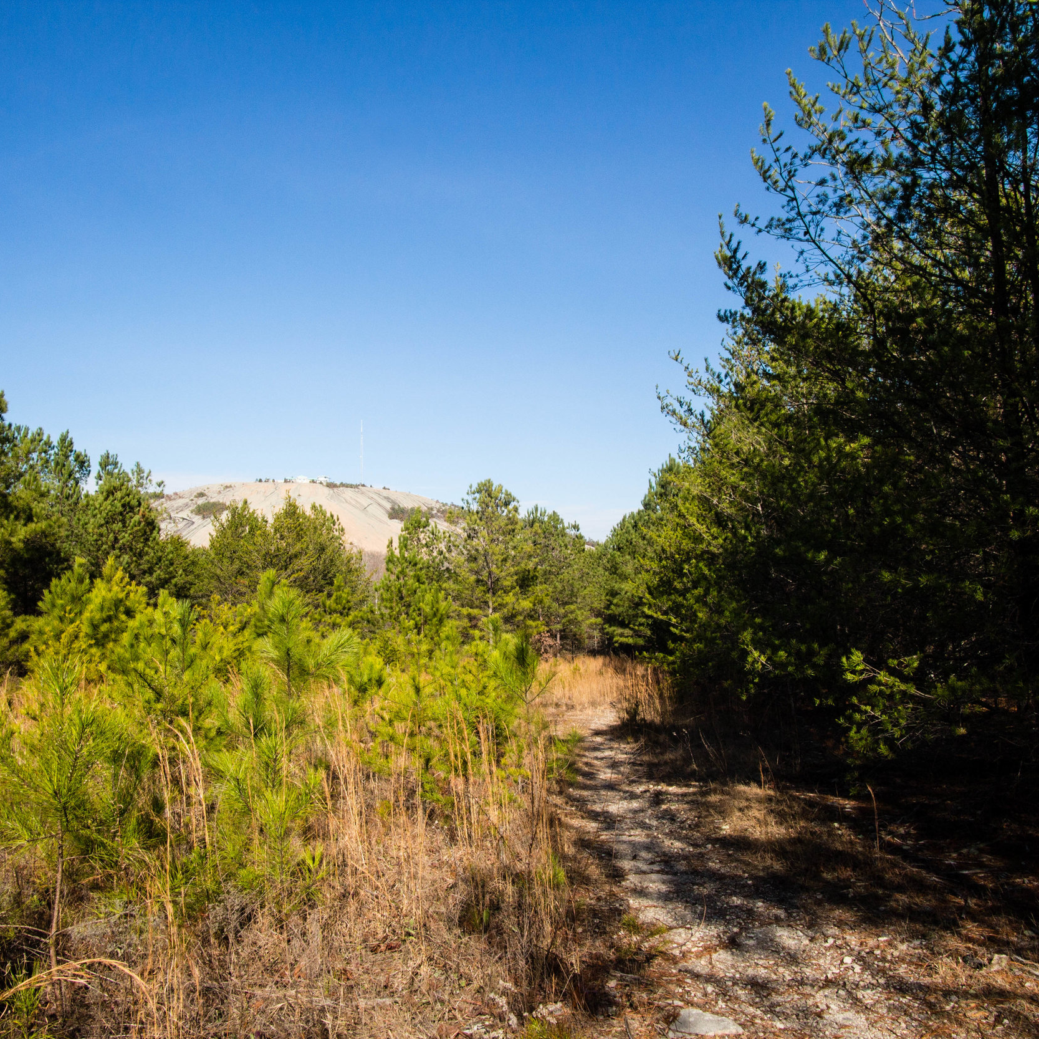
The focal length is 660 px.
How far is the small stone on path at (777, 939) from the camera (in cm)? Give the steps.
Edges: (738, 936), (809, 943)
True span ≈ 34.1 cm
Span in the image = √((809 − 738)² + (943 − 936)²) = 71 px
Distance from the camera = focal length × true span ÷ span in the image = 660 × 34.1 ÷ 71 = 317.0 cm
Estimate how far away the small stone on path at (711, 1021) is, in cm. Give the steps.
Edges: (671, 1025), (742, 1028)
True span ≈ 27.1 cm
Span in the image = √((742 − 671)² + (1028 − 1025)²) = 71 px
Distance from the camera = focal length × true span ÷ span in the image = 660 × 27.1 ÷ 71 = 251.9 cm
